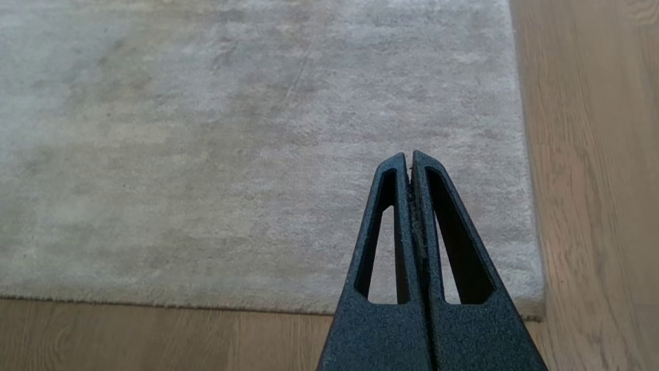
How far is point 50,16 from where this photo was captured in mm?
1100

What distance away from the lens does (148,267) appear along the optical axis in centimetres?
78.4

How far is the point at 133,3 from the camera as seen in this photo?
1.093 meters

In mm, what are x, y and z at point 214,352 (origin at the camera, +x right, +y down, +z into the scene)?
(-177, 262, 711)

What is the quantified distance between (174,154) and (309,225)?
307 mm

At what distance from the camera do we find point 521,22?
960mm

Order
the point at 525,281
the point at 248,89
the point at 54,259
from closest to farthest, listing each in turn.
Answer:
the point at 525,281 < the point at 54,259 < the point at 248,89

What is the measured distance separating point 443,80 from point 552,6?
1.126 ft

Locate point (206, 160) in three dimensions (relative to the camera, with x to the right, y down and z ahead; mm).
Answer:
(-231, -47, 870)

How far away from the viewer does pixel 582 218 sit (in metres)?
0.736

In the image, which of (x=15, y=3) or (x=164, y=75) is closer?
(x=164, y=75)

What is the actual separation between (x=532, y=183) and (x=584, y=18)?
1.496ft

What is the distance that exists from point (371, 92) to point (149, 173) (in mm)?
453

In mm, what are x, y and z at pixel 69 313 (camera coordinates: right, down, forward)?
(-424, 210, 766)

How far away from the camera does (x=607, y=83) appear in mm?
861

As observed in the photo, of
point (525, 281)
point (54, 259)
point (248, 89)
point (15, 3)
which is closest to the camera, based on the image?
point (525, 281)

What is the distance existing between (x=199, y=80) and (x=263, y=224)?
1.195 feet

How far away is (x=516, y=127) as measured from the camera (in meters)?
0.830

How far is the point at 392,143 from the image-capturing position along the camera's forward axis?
817 millimetres

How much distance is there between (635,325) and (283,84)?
0.767 meters

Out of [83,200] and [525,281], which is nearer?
[525,281]

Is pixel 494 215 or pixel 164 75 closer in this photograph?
pixel 494 215

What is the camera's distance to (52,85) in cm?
99.7
